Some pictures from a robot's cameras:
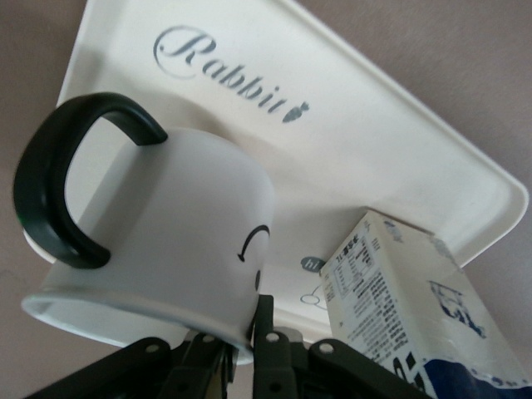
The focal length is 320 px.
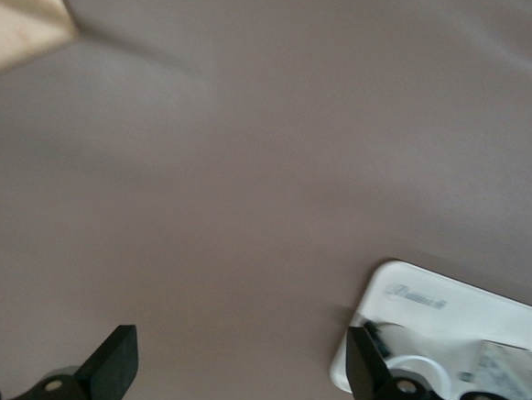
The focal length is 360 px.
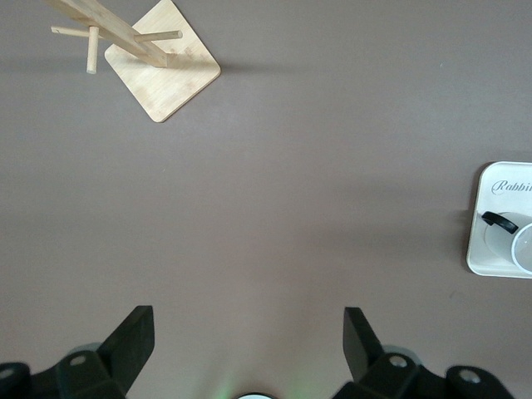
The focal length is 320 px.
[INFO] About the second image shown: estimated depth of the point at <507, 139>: 18.5 inches
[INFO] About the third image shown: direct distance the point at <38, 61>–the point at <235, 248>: 20.4 inches
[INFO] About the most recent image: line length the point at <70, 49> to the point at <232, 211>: 16.9 inches
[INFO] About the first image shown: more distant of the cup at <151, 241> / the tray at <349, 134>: the tray
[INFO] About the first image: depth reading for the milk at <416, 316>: 6.5 inches
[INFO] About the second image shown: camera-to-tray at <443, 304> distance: 20.0 inches
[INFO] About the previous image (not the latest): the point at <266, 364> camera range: 21.1 inches
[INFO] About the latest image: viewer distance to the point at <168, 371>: 28.0 inches
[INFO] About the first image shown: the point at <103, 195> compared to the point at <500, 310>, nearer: the point at <103, 195>
